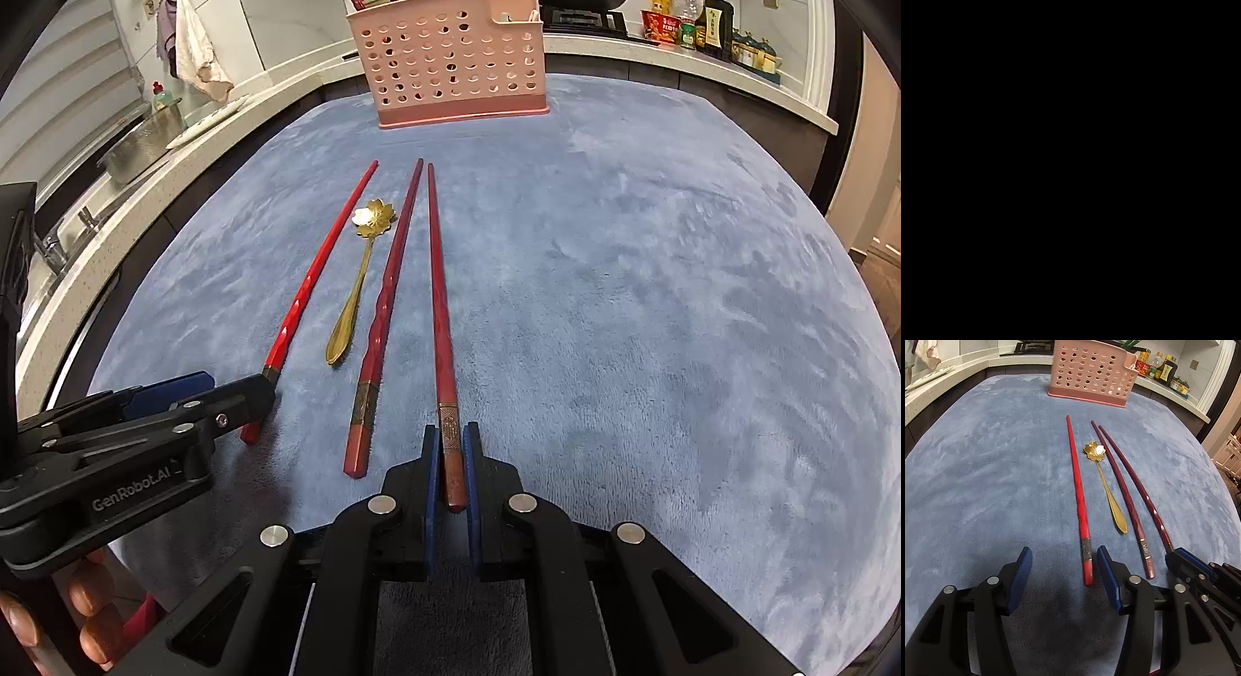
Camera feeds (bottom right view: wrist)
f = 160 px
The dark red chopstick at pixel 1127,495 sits 17 cm from the camera.
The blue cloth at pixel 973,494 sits 13 cm from the camera.
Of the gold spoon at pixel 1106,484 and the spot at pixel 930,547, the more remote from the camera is the gold spoon at pixel 1106,484.
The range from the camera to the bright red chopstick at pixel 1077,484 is 16 cm.
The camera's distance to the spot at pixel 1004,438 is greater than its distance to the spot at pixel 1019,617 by 9 cm.
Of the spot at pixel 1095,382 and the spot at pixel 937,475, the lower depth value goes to the spot at pixel 937,475.
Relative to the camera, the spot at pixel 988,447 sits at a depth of 17 cm.
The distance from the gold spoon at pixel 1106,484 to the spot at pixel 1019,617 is 15 cm.
